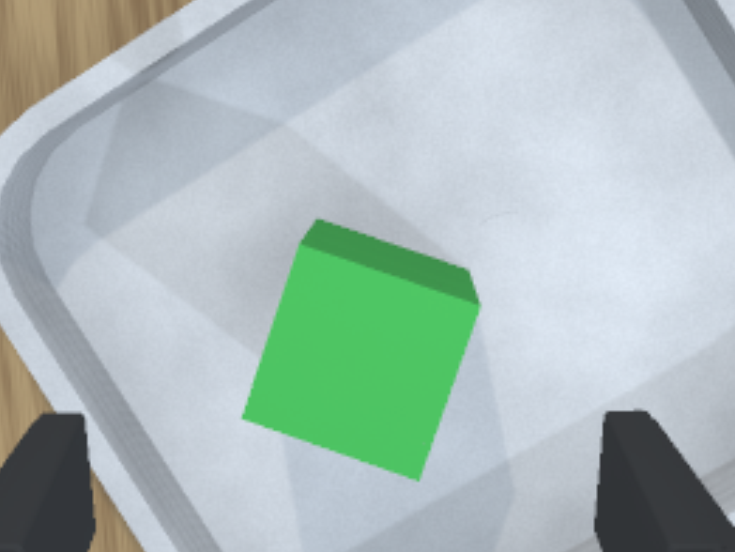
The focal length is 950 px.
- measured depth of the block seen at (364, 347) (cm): 18.8
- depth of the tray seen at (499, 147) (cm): 21.6
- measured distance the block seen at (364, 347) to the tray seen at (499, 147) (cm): 6.0
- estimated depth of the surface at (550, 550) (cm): 23.4
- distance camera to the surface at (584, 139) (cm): 21.4
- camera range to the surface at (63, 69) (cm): 21.9
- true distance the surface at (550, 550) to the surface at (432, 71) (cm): 11.5
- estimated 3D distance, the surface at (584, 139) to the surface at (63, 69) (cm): 12.2
